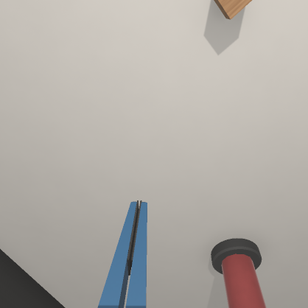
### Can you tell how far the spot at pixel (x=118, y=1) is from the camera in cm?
23.3 cm

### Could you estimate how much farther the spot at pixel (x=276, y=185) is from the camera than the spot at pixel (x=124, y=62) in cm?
7.3 cm

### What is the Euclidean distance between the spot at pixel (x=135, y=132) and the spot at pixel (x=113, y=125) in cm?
3.1 cm

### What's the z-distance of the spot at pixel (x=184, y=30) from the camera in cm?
24.0 cm

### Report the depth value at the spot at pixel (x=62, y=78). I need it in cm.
28.1 cm

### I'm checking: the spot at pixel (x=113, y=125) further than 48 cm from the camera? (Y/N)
N

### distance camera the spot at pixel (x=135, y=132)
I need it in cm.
31.1 cm

